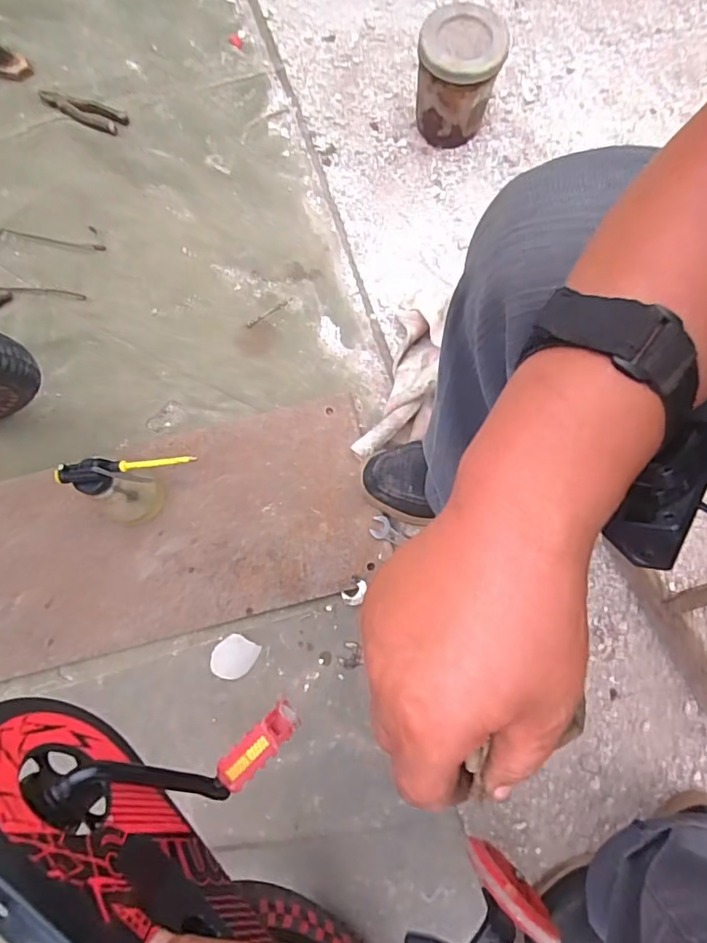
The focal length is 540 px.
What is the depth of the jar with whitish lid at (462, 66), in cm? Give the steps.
Opposite edges: (464, 2), (460, 146)
Physical size across the view ≈ 22.4 cm
Size in pixels = √((464 − 460)² + (146 − 2)²) = 144 px
Distance = focal length × physical size / size in pixels = 540 × 22.4 / 144 = 84.0 cm
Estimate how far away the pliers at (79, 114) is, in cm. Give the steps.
Opposite edges: (38, 92), (125, 127)
Physical size across the view ≈ 15.4 cm
Size in pixels = √((125 − 38)² + (127 − 92)²) = 94 px
Distance = focal length × physical size / size in pixels = 540 × 15.4 / 94 = 88.5 cm
